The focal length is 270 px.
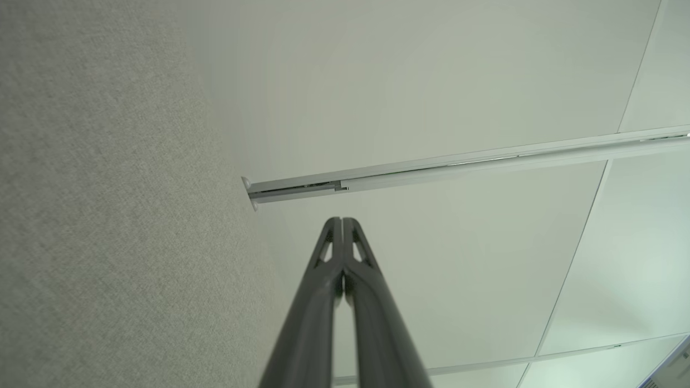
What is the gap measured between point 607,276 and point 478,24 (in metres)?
1.02

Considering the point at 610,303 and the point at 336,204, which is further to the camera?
the point at 610,303

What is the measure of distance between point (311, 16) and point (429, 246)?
0.73 m

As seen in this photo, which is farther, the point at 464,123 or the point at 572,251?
the point at 572,251

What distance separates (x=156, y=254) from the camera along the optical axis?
20.1cm

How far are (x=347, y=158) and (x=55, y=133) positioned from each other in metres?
0.63

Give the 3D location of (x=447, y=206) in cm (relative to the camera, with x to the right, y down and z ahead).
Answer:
(31.3, 4.0, 83.4)

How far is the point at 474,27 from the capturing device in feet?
2.00

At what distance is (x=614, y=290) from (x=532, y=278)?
34.7 cm

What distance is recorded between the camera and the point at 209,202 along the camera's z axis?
0.29m

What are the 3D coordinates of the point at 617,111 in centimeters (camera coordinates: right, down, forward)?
(73.6, -22.4, 70.7)

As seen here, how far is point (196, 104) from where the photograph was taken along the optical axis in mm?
309

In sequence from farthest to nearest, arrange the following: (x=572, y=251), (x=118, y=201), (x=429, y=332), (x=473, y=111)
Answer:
(x=429, y=332) → (x=572, y=251) → (x=473, y=111) → (x=118, y=201)

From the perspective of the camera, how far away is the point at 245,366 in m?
0.29

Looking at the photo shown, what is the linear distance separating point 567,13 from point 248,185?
87.2cm

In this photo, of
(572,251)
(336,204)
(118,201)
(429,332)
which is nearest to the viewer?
(118,201)

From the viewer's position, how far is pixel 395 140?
73.2cm

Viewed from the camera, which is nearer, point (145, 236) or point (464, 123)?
point (145, 236)

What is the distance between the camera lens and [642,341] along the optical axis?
1.12m

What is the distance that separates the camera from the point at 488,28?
2.001 feet

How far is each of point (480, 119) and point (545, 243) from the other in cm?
53.5

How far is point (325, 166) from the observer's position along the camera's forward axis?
2.488 feet

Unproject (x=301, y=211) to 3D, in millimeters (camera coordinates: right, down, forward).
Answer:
(-132, 53, 822)
